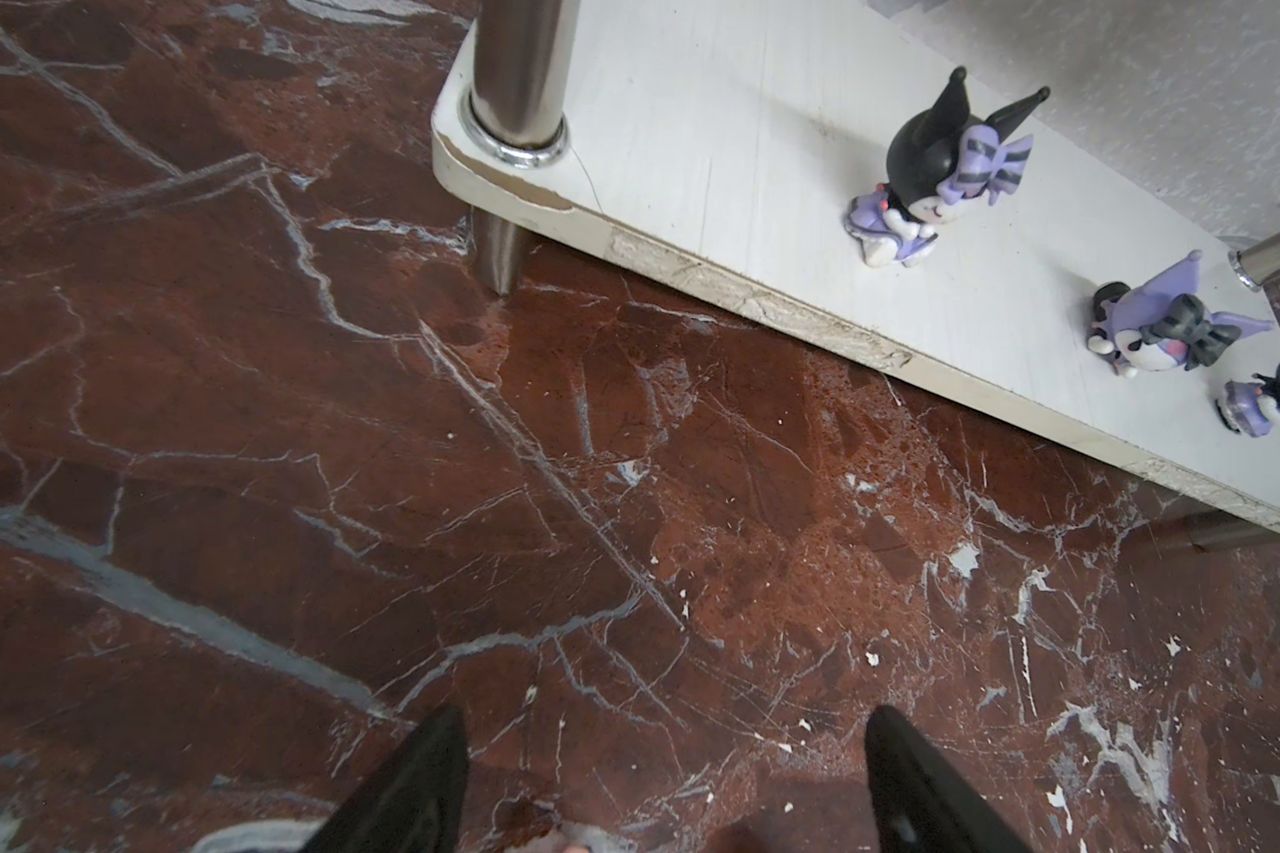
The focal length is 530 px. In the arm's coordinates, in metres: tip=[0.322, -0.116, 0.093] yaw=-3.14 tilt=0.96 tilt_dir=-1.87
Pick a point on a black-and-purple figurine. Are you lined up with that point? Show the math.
Black-and-purple figurine: pixel (1154, 330)
Going straight down, the gripper lands at: (562, 724)
Error right in the image ≈ 0.208 m
Error up in the image ≈ 0.132 m
Image right, in the arm's axes = (cos(yaw), sin(yaw)) = (cos(-3.14), sin(-3.14)) = (-1.000, -0.002)
Image up, in the arm's axes = (-sin(yaw), cos(yaw)) = (0.002, -1.000)
Move = error right × image right + error up × image up = 0.208 × (-1.000, -0.002) + 0.132 × (0.002, -1.000) = (-0.208, -0.132) m
Goal = tip + move = (0.322, -0.116) + (-0.208, -0.132) = (0.114, -0.248) m
Length of the move = √((-0.208)² + (-0.132)²) = 0.246 m
Lined up (within 0.02 m)? 0.246 ≥ 0.02, so no
